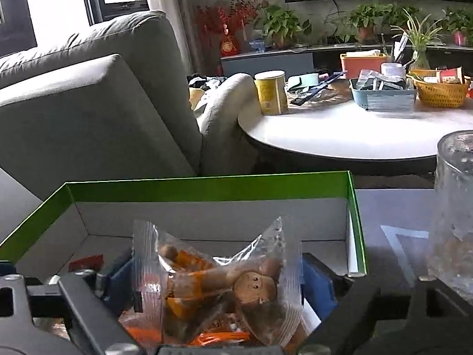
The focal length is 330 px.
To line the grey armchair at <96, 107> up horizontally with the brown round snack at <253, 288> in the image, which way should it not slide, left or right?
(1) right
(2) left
2

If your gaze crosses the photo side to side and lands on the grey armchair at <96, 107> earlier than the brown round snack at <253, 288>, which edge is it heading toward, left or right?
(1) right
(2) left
1

